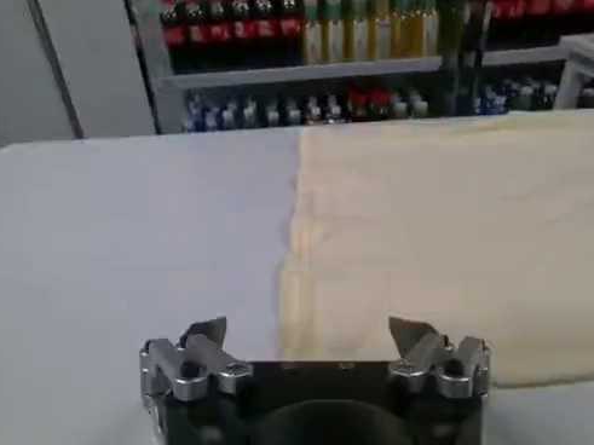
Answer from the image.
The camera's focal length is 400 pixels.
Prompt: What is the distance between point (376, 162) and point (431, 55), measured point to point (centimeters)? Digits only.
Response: 95.1

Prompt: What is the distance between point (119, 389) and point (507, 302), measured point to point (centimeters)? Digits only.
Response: 26.7

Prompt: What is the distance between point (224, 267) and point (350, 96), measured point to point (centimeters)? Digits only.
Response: 116.2

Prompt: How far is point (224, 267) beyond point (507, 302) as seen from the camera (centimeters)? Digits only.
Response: 5.2

